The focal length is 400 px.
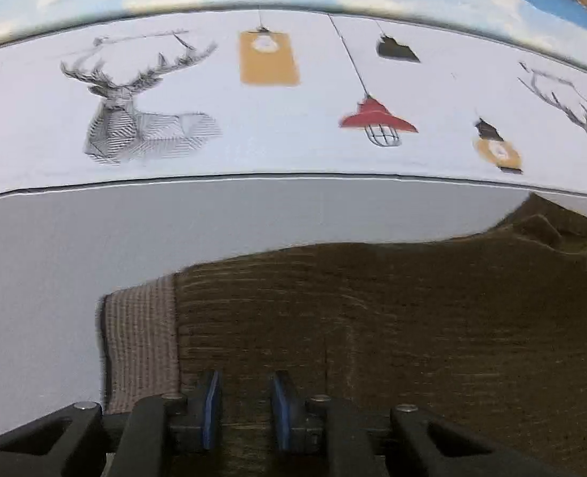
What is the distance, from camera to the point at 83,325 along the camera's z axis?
241 millimetres

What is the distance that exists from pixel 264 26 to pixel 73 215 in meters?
0.352

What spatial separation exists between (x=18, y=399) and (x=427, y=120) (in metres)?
0.451

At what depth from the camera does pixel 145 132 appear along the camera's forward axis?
1.137 feet

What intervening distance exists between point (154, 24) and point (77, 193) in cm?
30.7

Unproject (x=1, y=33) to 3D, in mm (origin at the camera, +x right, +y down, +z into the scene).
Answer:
(-456, -358, 455)

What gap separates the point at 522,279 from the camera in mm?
205

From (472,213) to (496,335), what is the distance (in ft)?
0.550

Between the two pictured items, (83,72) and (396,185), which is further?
(83,72)

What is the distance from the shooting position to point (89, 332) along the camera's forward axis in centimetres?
23.9

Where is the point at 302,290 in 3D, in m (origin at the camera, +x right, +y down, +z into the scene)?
(0.004, 0.022, 0.173)

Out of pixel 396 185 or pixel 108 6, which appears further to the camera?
pixel 108 6

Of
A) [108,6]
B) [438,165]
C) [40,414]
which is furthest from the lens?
[108,6]

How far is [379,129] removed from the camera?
378mm

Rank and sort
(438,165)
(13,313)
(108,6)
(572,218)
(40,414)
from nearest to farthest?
(40,414)
(13,313)
(572,218)
(438,165)
(108,6)

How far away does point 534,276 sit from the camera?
0.680 ft

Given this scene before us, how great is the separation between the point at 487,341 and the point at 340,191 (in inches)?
6.99

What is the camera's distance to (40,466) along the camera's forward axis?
0.179 ft

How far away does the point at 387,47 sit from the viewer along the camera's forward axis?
480 mm

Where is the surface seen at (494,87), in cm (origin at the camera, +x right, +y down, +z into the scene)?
(28.0, -21.3, 47.0)

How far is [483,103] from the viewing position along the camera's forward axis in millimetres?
440

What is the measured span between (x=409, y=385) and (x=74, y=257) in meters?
0.248

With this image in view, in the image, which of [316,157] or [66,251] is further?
[316,157]
